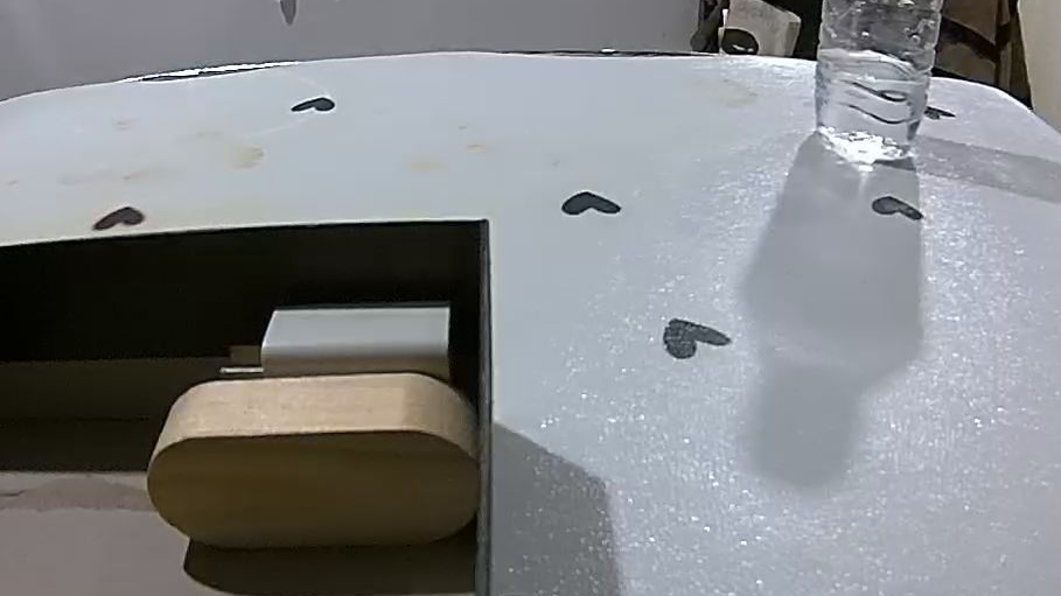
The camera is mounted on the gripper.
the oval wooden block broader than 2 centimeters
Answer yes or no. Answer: Yes
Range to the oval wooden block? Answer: 20.9 centimeters
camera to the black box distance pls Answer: 24.3 centimeters
